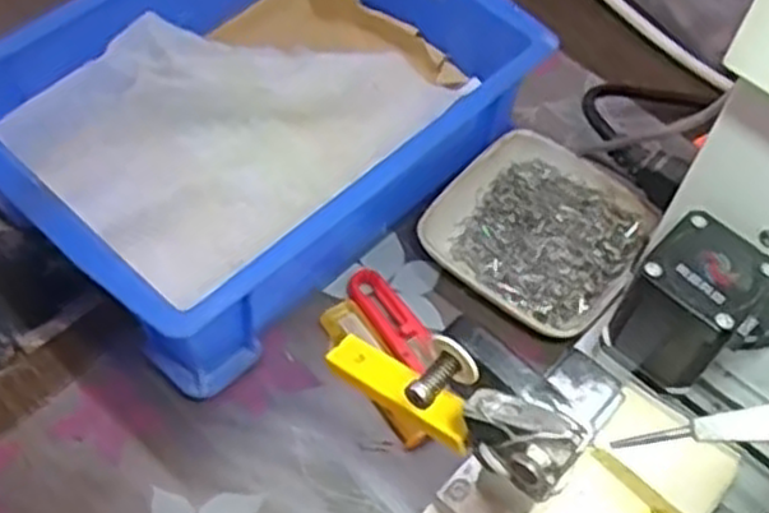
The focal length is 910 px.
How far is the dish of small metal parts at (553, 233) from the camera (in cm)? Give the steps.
Edges: (456, 175), (622, 288)
Real size ≈ 10.0 cm
Size in the image = √((622 − 456)² + (288 − 175)²) = 201 px
Distance = focal length × real size ÷ size in the image = 910 × 10.0 ÷ 201 = 45.3 cm
